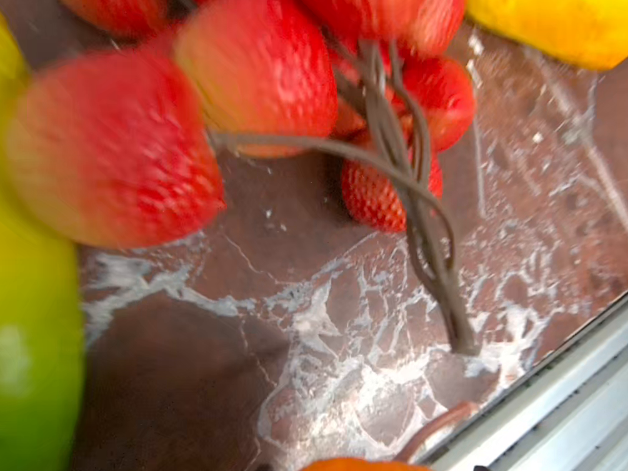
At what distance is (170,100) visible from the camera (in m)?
0.087

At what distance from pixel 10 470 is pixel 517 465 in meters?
0.184

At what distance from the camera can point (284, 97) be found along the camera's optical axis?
0.100m

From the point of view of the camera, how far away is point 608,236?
21.8 cm

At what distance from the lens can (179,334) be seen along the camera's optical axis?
147 millimetres

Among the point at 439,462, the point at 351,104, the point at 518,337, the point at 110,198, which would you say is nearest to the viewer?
the point at 110,198

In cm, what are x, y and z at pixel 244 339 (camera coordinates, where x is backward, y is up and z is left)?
(-15.3, -3.5, 2.4)

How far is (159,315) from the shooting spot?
146 mm

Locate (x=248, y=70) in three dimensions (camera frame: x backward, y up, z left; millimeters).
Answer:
(-99, 34, 14)

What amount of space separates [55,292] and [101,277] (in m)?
0.040

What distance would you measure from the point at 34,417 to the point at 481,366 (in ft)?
0.522

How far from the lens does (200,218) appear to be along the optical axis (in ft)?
0.314

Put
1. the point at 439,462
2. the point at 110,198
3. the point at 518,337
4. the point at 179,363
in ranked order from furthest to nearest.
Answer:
the point at 518,337 > the point at 439,462 > the point at 179,363 > the point at 110,198

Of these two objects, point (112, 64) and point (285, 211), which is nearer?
point (112, 64)

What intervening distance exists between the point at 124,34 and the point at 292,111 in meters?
0.074

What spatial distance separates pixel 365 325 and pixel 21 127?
122mm

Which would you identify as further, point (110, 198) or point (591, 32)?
point (591, 32)

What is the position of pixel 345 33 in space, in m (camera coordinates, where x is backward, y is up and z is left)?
(-0.101, 0.044, -0.008)

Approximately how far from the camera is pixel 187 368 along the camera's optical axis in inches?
5.74

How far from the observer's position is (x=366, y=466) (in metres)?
0.079

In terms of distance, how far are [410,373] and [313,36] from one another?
0.411 ft

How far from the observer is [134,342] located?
5.62 inches
